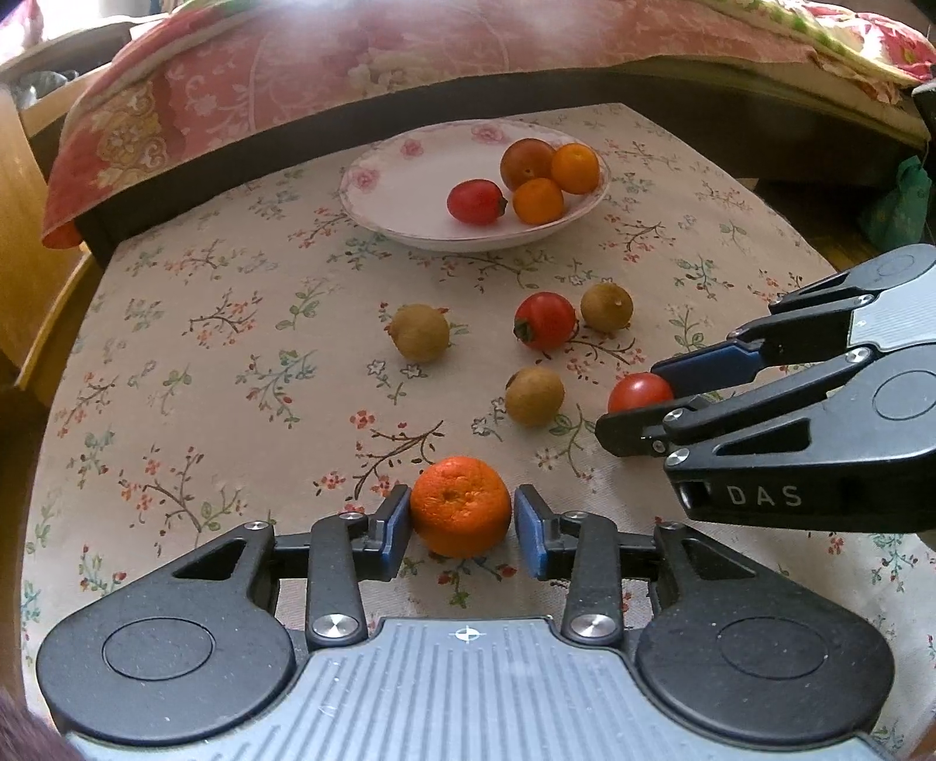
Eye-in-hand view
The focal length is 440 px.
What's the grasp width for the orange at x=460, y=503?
Around 32 mm
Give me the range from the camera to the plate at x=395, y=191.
Around 292 mm
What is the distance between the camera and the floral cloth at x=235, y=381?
Around 213 mm
